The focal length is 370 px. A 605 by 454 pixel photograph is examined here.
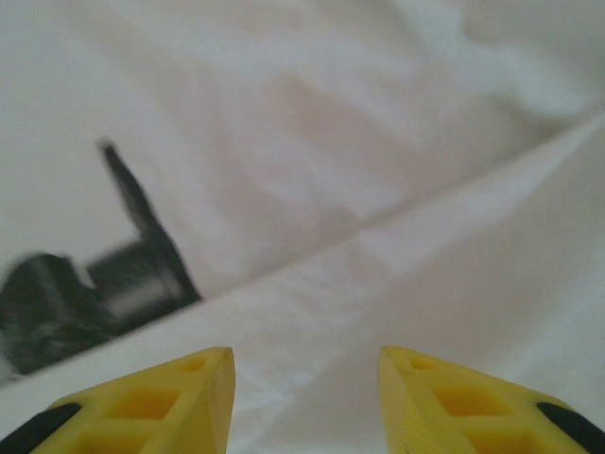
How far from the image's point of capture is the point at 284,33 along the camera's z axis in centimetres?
13.8

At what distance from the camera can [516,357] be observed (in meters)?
0.133

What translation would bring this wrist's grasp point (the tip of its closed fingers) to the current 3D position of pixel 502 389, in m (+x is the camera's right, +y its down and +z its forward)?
(0.036, -0.005, -0.025)

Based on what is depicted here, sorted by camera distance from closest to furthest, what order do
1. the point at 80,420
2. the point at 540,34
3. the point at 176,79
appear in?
1. the point at 80,420
2. the point at 540,34
3. the point at 176,79

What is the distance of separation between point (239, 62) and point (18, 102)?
0.101 m

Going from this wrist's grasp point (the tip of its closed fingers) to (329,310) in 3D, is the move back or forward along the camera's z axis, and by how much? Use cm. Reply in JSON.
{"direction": "forward", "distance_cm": 5.0}

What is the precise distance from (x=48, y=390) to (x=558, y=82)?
9.51 inches

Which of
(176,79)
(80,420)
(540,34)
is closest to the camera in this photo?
(80,420)

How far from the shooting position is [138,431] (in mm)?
58

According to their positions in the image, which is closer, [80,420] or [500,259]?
[80,420]

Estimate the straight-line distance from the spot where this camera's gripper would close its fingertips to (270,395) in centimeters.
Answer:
6.7

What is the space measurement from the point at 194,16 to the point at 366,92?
7.4 centimetres

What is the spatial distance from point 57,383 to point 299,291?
0.397 feet

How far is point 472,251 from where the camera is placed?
133mm

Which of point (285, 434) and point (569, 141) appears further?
point (285, 434)

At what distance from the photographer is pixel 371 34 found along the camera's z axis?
133 mm

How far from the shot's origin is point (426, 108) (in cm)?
13.2

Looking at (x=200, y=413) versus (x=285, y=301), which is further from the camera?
(x=285, y=301)

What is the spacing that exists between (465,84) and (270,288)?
10.4 centimetres

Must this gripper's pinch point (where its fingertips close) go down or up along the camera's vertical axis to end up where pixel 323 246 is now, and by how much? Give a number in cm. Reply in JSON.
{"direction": "up", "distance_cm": 2.7}

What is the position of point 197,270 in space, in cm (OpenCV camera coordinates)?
(-4.5, 1.9, 15.1)

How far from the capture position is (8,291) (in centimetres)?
16.6

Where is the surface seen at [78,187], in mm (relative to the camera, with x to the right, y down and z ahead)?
(-97, -15, 157)

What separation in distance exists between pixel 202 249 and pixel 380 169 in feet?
0.252

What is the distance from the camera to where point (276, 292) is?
14.6 cm

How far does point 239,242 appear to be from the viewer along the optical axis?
14.7 centimetres

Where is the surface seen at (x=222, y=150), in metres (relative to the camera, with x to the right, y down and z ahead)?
(-0.033, -0.029, 0.145)
